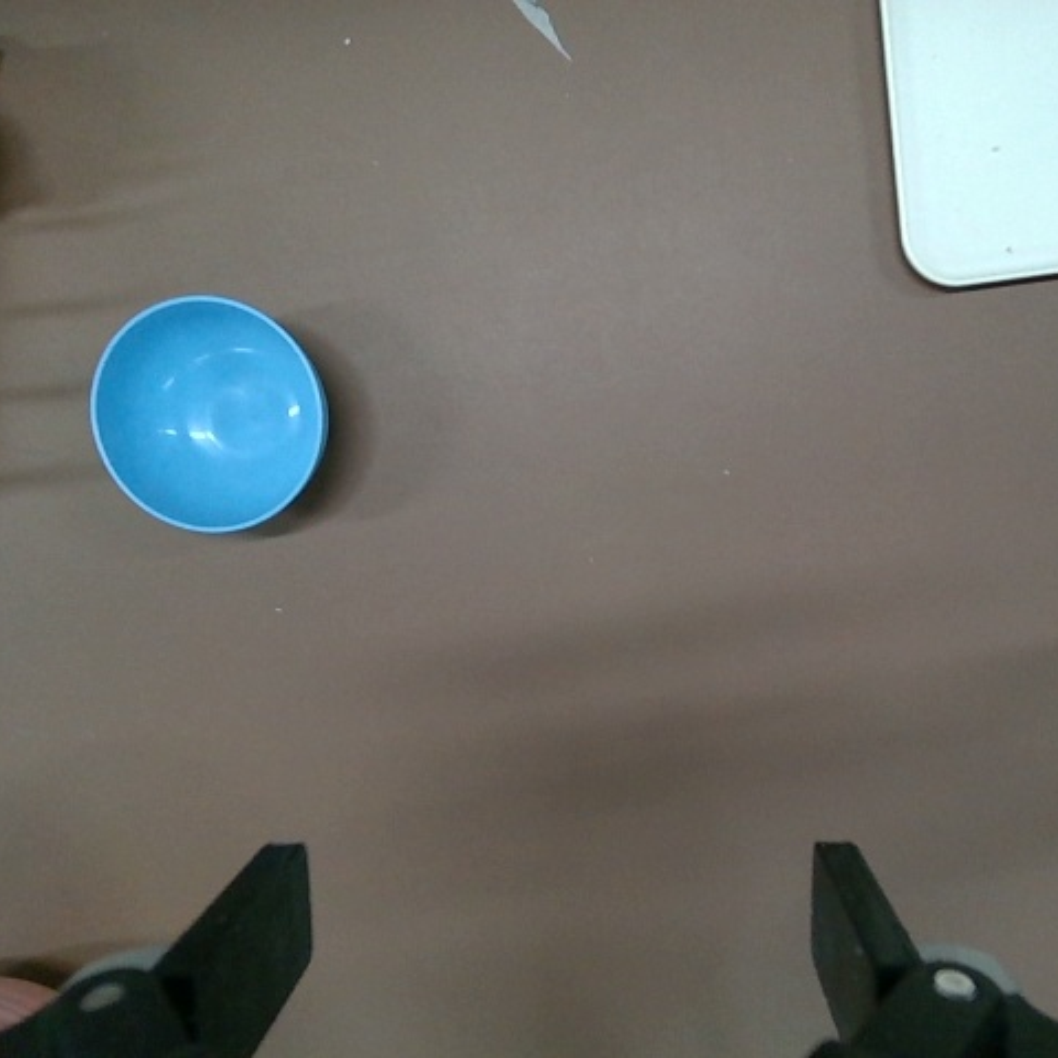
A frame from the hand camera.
### The blue bowl at column 206, row 395 — how wide is it in reality? Round it.
5 inches.

### Along the viewing direction, how far away is the blue bowl at column 206, row 395? Round it.
20 inches.

